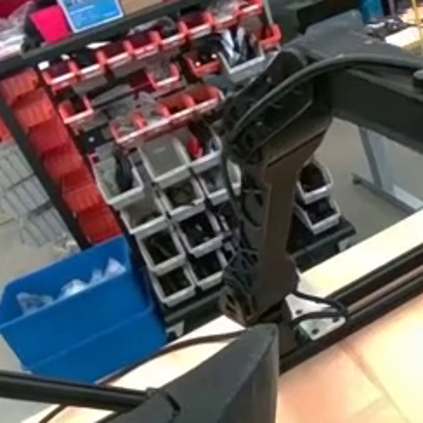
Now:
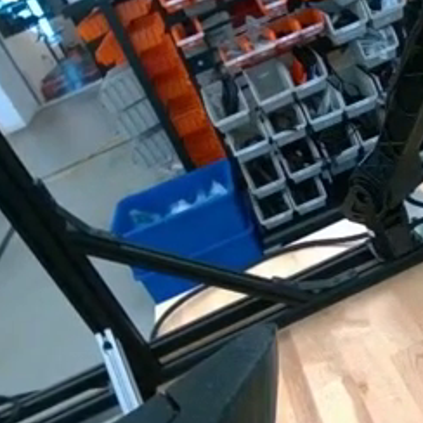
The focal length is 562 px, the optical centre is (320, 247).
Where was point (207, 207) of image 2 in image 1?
[102, 287]
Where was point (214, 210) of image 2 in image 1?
[110, 290]
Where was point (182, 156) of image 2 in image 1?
[76, 234]
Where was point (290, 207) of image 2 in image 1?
[192, 282]
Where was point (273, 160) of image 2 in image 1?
[171, 235]
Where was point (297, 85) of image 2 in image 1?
[193, 160]
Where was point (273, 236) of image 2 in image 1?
[175, 314]
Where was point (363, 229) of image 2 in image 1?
[242, 328]
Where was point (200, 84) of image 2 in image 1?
[91, 160]
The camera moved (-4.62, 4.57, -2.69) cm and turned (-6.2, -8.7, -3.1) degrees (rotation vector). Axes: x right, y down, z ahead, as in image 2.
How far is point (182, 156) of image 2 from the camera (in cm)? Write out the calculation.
In image 1: (76, 234)
Lens distortion: small
With the camera's turn undone = (76, 234) rotated by (6.2, 8.7, 3.1) degrees = (173, 165)
Disparity in x = 173 - 182 = -9 px, too small to triangulate
Depth ≈ 268.2 cm
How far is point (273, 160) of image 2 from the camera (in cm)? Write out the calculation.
In image 1: (171, 235)
Lens distortion: small
With the camera's turn undone = (171, 235) rotated by (6.2, 8.7, 3.1) degrees = (261, 169)
Disparity in x = 261 - 273 = -12 px
Pixels from centre = 261 - 320 = -59 px
Depth = (focal length * move right - pixels from centre * move ahead) / disparity = (562 * (-4.62) - (-59) * (-2.69)) / (-12) = (-2596.44 - 158.71) / (-12) = -2755.15 / (-12) = 229.6 cm
